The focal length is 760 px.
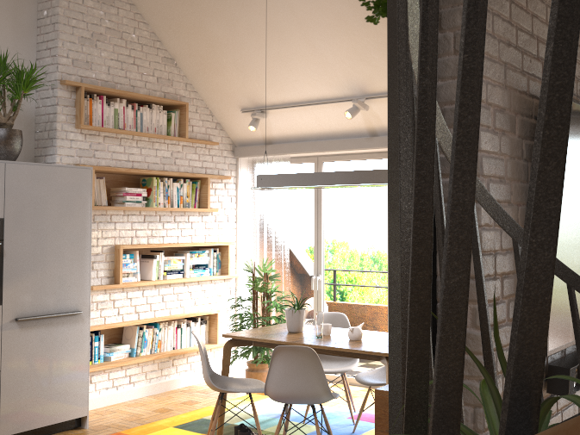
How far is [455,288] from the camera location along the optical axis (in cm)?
108

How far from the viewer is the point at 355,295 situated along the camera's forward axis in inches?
295

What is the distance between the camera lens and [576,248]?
2.61 m

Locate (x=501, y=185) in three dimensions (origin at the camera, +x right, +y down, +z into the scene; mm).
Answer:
(630, -95, 2262)

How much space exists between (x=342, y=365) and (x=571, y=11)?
18.2ft

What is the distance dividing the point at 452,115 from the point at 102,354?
5.24 metres

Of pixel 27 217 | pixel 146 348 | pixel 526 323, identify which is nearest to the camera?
pixel 526 323

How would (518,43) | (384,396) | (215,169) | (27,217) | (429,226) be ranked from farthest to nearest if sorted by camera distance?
1. (215,169)
2. (27,217)
3. (384,396)
4. (518,43)
5. (429,226)

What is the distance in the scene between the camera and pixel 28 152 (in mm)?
6395

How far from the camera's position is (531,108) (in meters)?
2.48

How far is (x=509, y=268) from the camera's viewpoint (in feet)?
7.57

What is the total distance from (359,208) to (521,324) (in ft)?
21.6

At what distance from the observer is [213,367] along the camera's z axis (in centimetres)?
779

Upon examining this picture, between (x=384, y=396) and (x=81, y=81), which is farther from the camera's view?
(x=81, y=81)

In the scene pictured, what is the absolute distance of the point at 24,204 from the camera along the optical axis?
18.0ft

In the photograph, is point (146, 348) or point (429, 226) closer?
point (429, 226)

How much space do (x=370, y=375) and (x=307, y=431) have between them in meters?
0.63

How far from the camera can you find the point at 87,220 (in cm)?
592

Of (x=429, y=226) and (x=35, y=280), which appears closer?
(x=429, y=226)

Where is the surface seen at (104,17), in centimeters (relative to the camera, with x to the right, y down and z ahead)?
(-162, -175, 667)

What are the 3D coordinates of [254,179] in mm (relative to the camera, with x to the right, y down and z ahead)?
(-364, -394, 7904)

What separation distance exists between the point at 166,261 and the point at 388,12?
5.43m

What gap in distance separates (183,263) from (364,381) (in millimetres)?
2634
